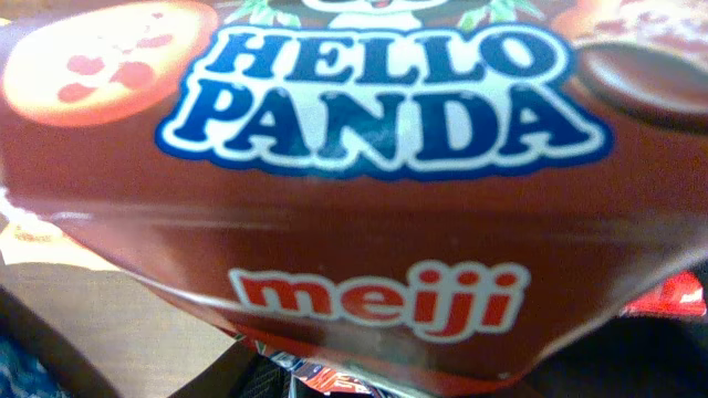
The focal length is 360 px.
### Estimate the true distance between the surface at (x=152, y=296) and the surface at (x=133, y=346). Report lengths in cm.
3.6 cm.

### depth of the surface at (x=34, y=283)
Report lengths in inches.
8.6 in.

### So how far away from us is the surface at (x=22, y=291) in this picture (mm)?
219 mm.

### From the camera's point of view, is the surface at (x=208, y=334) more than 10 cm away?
Yes.

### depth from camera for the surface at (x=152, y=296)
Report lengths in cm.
21.7 cm.

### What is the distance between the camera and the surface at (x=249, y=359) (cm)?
6.7 cm.

